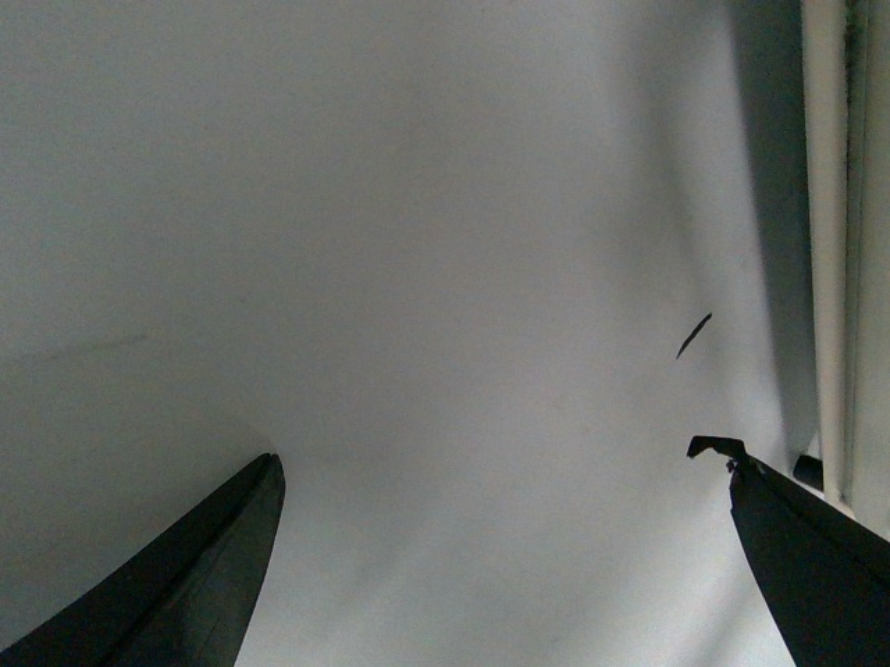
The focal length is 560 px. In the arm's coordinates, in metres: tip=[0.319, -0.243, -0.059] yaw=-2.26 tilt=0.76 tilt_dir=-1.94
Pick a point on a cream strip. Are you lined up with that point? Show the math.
Cream strip: pixel (828, 210)
Spot straight below the gripper: (424, 422)
Offset right in the image ≈ 0.113 m
Offset up in the image ≈ 0.042 m
Image right, in the arm's axes = (cos(yaw), sin(yaw)) = (cos(-2.26), sin(-2.26)) = (-0.636, -0.772)
Image up, in the arm's axes = (-sin(yaw), cos(yaw)) = (0.772, -0.636)
Move = offset right × image right + offset up × image up = 0.113 × (-0.636, -0.772) + 0.042 × (0.772, -0.636) = (-0.039, -0.114) m
New position = tip + move = (0.319, -0.243) + (-0.039, -0.114) = (0.280, -0.357) m
Length of the move = √((-0.039)² + (-0.114)²) = 0.120 m
Lined up (within 0.02 m)? 0.120 ≥ 0.02, so no
